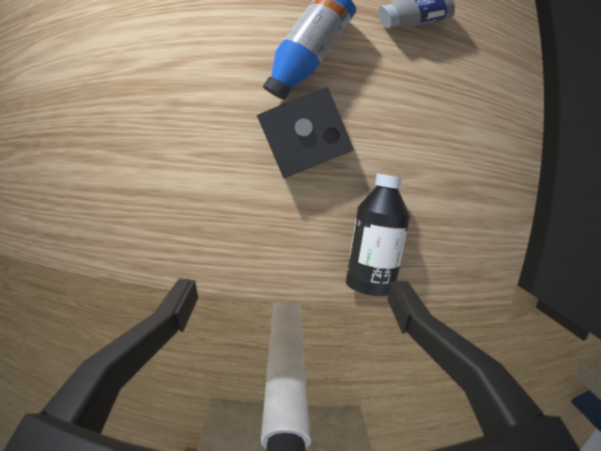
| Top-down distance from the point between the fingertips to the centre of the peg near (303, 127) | 99 millimetres |
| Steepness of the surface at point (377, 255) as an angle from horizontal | 18 degrees |
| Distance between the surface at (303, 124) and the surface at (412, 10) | 203 millimetres |
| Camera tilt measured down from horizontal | 78 degrees |
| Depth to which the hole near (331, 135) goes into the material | 9 millimetres |
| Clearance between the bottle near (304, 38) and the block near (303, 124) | 5 millimetres |
